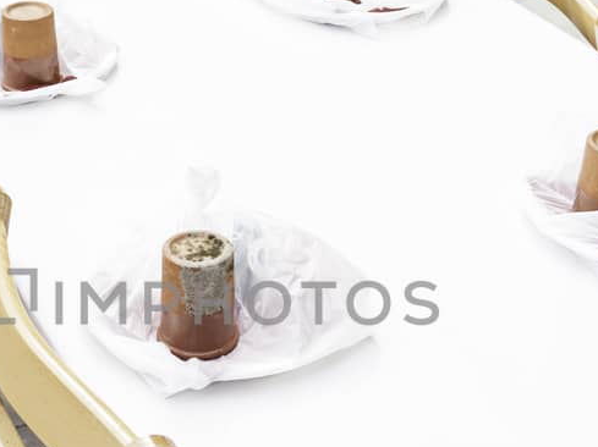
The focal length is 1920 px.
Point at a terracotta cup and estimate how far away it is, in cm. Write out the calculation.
Pixel: (197, 296)
Edge pixels: (195, 228), (198, 356)
Size in the image = √((198 - 195)² + (356 - 228)²) = 128 px
Physical size ≈ 9.9 cm
Distance from the camera = focal length × physical size / size in the image = 1920 × 9.9 / 128 = 148.5 cm
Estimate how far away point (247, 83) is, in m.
1.956
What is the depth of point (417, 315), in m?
1.572
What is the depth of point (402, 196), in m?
1.753
